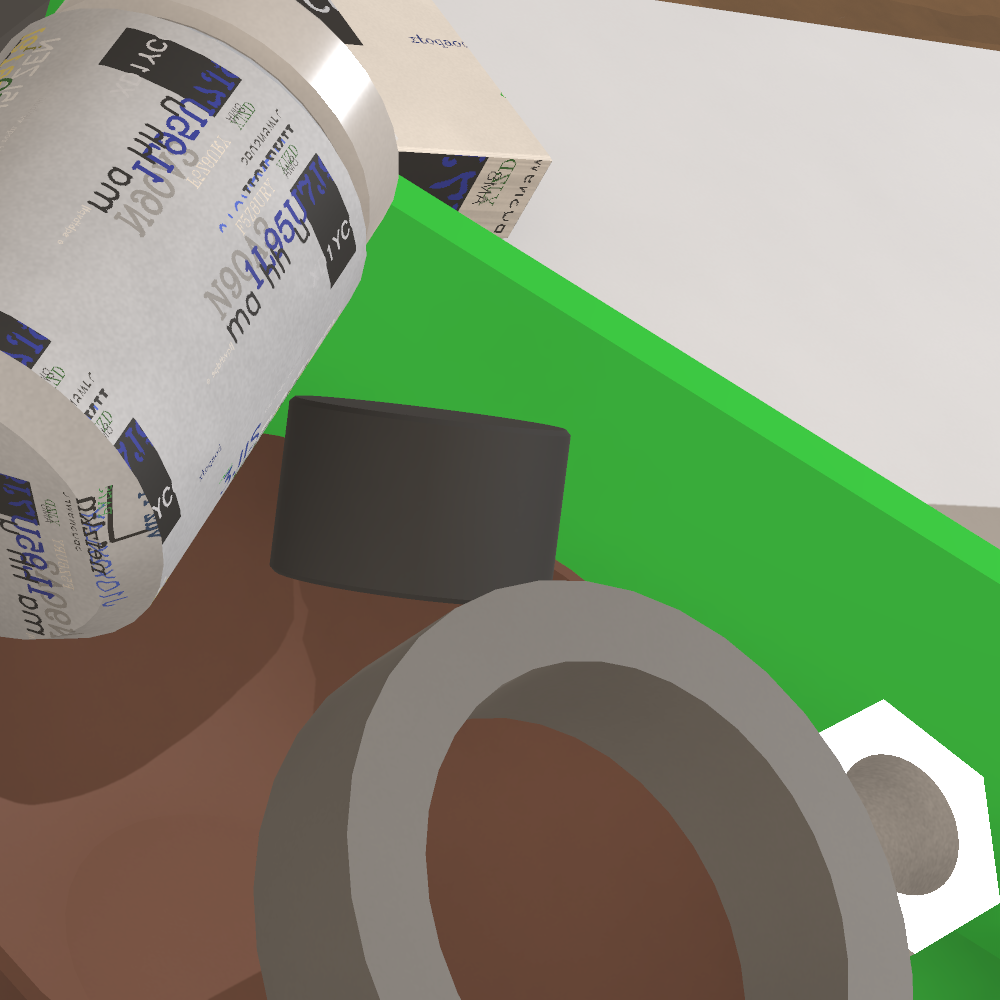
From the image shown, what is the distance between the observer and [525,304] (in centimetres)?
61.5

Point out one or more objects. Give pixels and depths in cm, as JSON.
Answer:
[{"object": "jar", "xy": [162, 276], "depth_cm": 47.3}]

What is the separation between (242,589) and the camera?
0.586 meters

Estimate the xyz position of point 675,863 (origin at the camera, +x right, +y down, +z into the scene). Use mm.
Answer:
(31, 64, 577)

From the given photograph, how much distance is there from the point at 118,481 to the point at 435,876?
0.475 feet

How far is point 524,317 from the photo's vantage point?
616mm

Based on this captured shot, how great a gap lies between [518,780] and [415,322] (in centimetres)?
9.2

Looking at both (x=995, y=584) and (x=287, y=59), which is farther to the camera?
(x=995, y=584)

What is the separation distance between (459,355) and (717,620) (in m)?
0.072

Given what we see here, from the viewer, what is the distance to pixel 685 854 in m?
0.576

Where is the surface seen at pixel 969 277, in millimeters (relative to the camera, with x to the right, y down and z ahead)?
(125, -59, 877)

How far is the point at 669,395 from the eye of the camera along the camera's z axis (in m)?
0.615

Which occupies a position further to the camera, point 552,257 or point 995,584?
point 552,257

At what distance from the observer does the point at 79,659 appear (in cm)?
56.6

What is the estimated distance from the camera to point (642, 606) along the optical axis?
493 mm

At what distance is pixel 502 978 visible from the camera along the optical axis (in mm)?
570

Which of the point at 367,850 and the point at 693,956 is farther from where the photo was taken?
the point at 693,956

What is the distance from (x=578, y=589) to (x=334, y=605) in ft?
0.372
